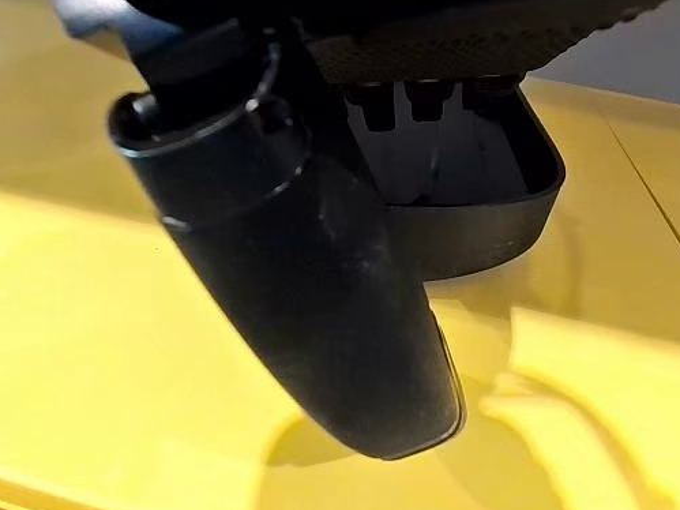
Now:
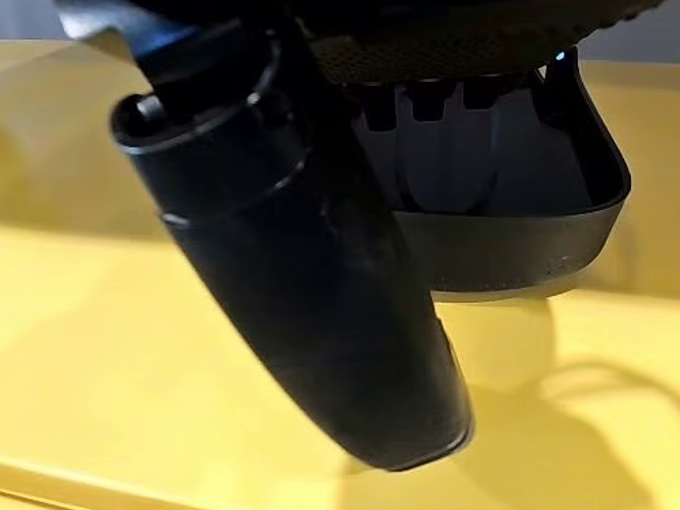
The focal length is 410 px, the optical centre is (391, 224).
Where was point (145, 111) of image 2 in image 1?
on the gripper
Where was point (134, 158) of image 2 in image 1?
on the gripper
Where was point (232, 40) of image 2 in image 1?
on the gripper
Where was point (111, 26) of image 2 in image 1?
on the gripper
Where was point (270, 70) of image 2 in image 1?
on the gripper
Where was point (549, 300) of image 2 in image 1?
hidden
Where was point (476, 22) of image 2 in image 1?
on the gripper
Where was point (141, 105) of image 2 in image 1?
on the gripper
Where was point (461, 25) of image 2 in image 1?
on the gripper
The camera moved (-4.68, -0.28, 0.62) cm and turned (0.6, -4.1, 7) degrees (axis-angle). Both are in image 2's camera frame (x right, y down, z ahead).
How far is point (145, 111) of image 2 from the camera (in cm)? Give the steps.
Same point in image 1: it moves with the camera, so can't triangulate
Estimated depth ≈ 5.6 cm
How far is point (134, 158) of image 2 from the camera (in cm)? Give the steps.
Same point in image 1: it moves with the camera, so can't triangulate
Estimated depth ≈ 5.4 cm
